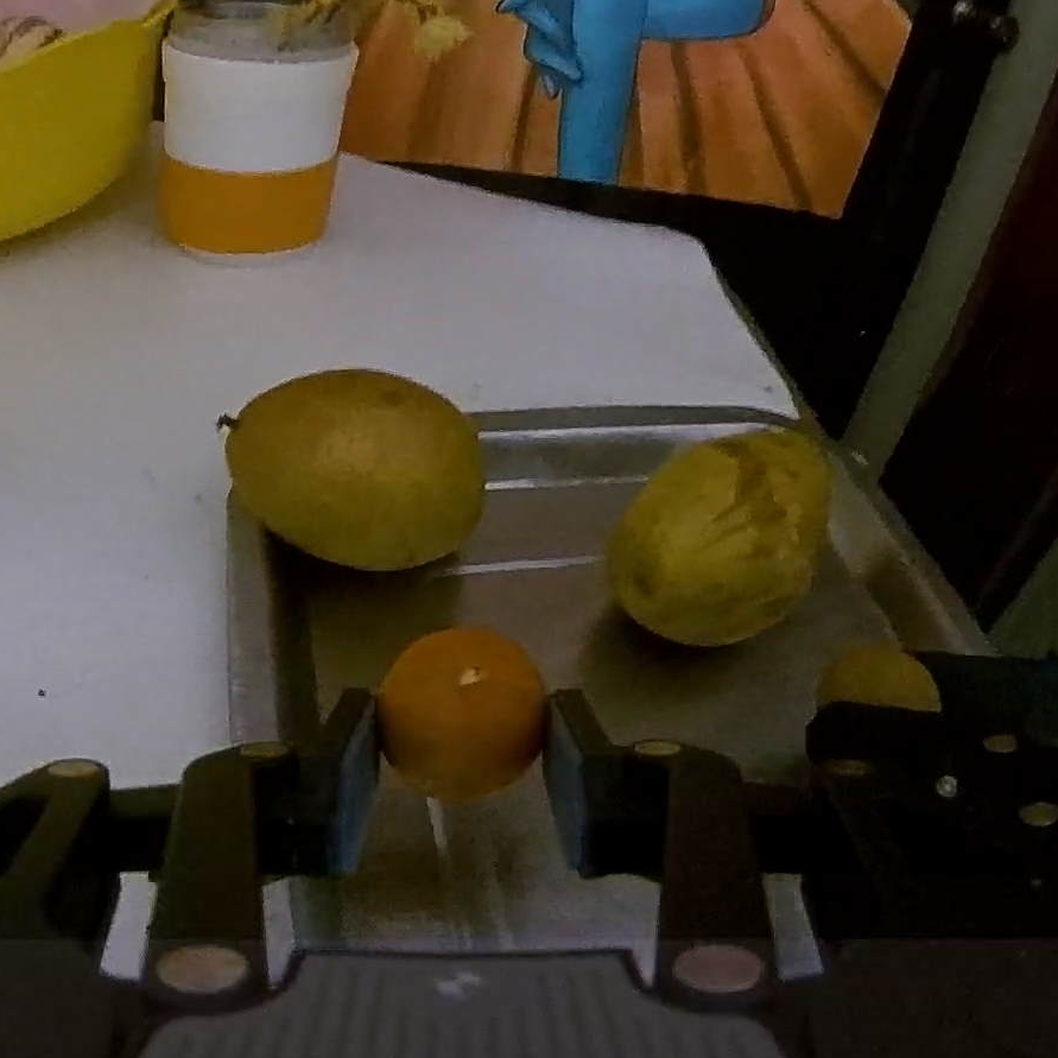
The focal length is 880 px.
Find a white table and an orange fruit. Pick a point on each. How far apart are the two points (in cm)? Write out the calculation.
White table: at (71, 341), depth ≈ 30.1 cm
Orange fruit: at (461, 708), depth ≈ 13.9 cm
Gap across the image ≈ 17.1 cm
Depth gap = 30.1 - 13.9 = 16.2 cm
Total distance = √(gap across the image² + depth gap²) = √(17.1² + 16.2²) = 23.6 cm
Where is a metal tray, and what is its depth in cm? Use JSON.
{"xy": [880, 530], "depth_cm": 25.7}
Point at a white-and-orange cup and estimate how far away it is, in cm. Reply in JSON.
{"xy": [253, 152], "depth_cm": 32.9}
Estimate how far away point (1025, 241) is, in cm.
75.4
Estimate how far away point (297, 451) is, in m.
0.207
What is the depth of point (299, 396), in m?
0.213
